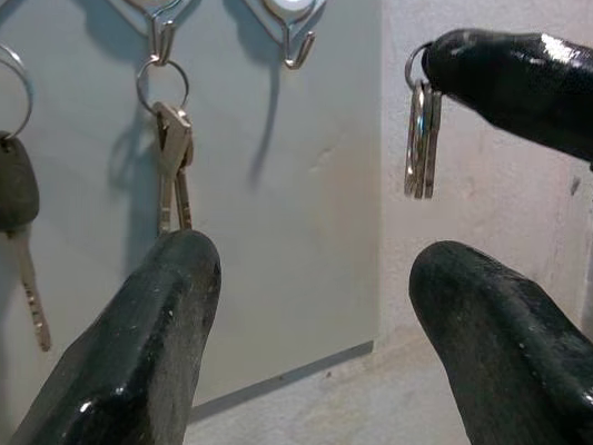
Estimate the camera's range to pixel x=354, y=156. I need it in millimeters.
The depth is 249 millimeters.
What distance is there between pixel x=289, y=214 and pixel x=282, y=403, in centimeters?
Around 11 centimeters, point to point.
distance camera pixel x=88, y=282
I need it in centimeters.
Estimated at 18 centimeters.
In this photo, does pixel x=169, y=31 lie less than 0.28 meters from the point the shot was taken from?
Yes.
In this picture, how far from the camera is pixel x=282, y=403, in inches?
About 10 inches from the camera.
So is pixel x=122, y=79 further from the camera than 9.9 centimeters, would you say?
Yes.
